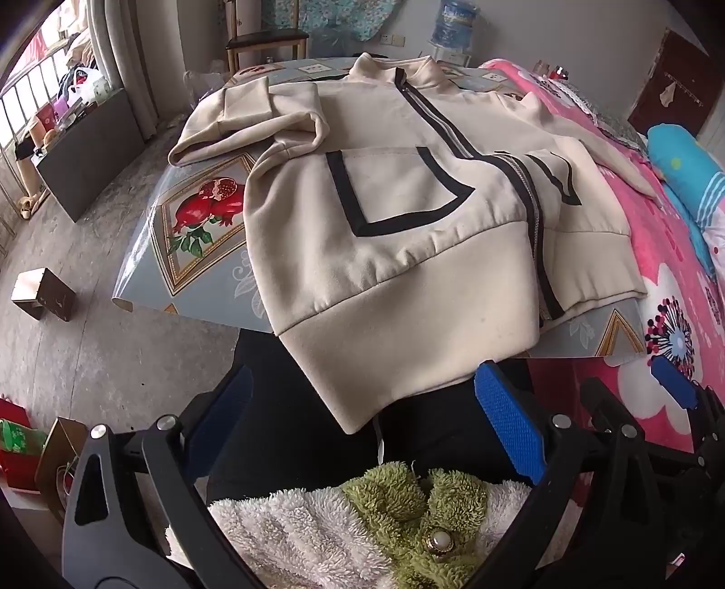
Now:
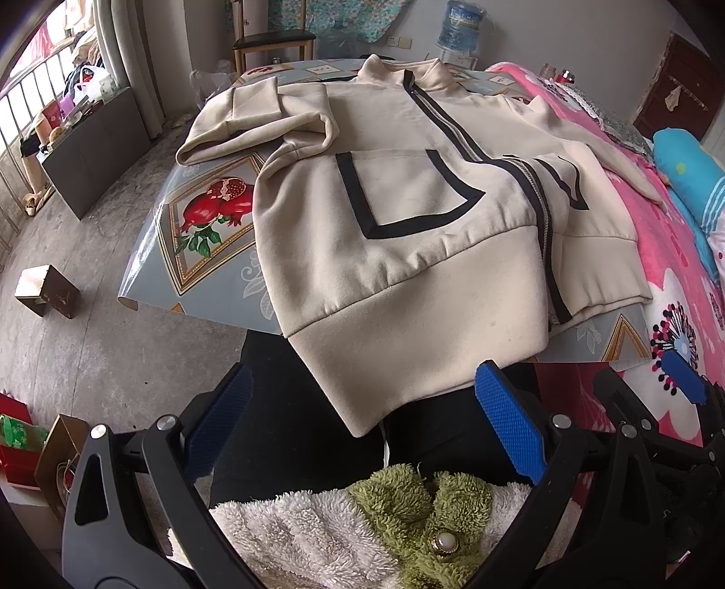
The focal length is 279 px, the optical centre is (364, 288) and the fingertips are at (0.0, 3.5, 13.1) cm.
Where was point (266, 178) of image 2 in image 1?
[257, 178]
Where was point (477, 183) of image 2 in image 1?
[467, 180]
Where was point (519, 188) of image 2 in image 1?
[509, 184]
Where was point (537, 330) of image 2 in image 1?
[528, 326]
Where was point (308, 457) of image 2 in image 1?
[303, 455]
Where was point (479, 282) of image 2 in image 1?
[468, 278]
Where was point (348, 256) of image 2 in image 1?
[337, 254]
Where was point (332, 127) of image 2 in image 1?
[322, 125]
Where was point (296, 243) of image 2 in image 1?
[286, 242]
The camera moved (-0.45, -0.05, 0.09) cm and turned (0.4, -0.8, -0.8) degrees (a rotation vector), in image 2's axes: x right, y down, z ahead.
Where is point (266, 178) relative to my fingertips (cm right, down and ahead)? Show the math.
Same point in image 1: (257, 178)
Lens distortion: too large to triangulate
Estimated depth ≈ 23.6 cm
Right of the camera ≈ -9.2 cm
Down from the camera ≈ -10.3 cm
From the fingertips = (right, down, depth) − fingertips = (-9.2, -10.3, 23.6) − (0.0, 3.5, 13.1) = (-9.2, -13.8, 10.5) cm
Would the fingertips close on that exact spot? no
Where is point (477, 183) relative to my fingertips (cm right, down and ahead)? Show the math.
Same point in image 1: (467, 180)
Lens distortion: too large to triangulate
Estimated depth ≈ 24.0 cm
Right of the camera ≈ 10.9 cm
Down from the camera ≈ -10.1 cm
From the fingertips = (right, down, depth) − fingertips = (10.9, -10.1, 24.0) − (0.0, 3.5, 13.1) = (10.9, -13.6, 10.9) cm
Would the fingertips close on that exact spot? no
